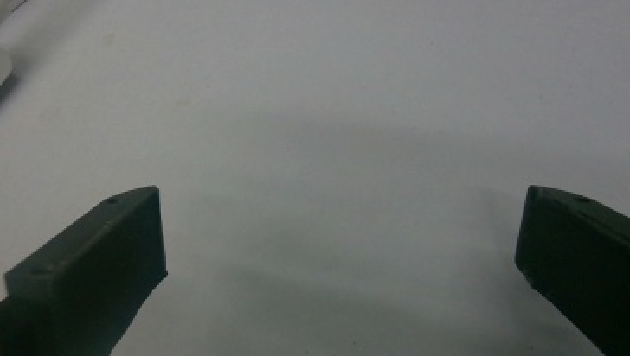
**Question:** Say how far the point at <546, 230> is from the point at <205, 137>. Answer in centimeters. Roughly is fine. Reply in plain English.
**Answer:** The point at <546, 230> and the point at <205, 137> are 11 centimeters apart.

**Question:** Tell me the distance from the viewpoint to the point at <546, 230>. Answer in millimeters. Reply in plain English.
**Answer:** From where the picture was taken, the point at <546, 230> is about 79 millimeters away.

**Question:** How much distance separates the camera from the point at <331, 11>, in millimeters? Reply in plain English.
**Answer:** The distance between the lens and the point at <331, 11> is 158 millimeters.

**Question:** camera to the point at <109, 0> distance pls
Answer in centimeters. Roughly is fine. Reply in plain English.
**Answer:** From the lens, the point at <109, 0> is about 18 centimeters away.

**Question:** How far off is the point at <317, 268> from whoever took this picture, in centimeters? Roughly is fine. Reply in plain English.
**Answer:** The z-distance from the camera to the point at <317, 268> is 11 centimeters.

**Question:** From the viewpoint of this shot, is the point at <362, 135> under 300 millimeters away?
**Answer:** Yes.

